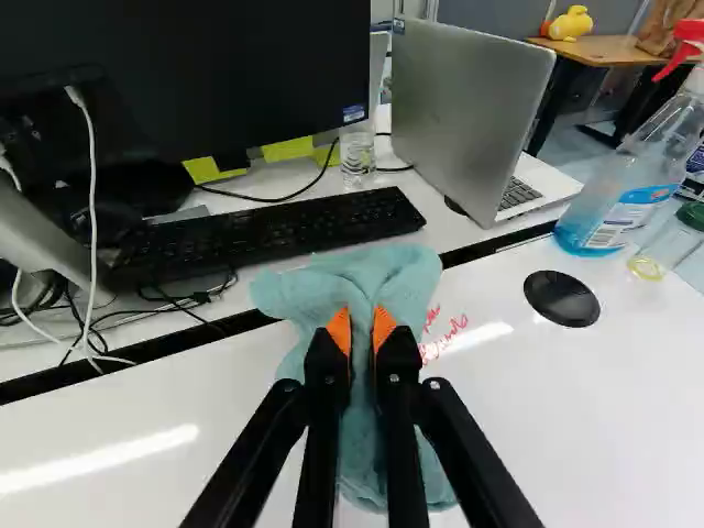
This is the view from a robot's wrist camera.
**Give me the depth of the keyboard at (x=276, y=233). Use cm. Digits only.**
38.2

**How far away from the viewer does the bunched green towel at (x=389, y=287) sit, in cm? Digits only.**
17.7

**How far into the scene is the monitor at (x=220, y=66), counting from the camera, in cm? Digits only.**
26.6

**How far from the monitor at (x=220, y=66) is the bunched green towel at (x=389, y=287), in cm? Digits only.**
29.0

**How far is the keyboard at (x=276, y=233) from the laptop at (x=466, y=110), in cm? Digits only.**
31.6

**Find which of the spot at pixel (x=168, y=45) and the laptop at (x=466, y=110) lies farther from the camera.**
laptop at (x=466, y=110)

